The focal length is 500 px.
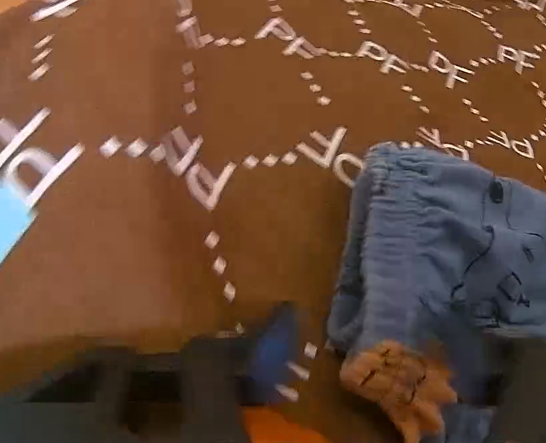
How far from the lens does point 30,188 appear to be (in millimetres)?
135

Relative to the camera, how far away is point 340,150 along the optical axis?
0.219 meters

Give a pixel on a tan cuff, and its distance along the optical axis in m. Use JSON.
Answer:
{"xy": [396, 386], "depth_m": 0.148}

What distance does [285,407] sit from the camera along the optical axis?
0.150 meters

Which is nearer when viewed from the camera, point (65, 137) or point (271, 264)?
point (65, 137)

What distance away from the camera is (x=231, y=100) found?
0.212 metres

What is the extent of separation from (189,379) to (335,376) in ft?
0.284

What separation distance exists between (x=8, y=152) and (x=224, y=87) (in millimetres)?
106

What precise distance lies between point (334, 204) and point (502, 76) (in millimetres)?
221

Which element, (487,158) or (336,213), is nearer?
(336,213)

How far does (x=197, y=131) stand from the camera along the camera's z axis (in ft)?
0.632

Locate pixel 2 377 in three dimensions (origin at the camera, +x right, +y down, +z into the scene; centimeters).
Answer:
(-7.1, 4.0, 11.0)

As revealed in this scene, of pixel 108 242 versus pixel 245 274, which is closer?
pixel 108 242

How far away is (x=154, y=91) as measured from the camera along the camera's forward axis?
0.171 meters

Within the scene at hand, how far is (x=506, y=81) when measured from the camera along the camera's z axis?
0.333 metres

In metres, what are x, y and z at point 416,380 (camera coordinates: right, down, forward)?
(0.044, 0.051, 0.148)

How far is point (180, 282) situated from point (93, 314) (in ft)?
0.103

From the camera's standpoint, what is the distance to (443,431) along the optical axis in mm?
148
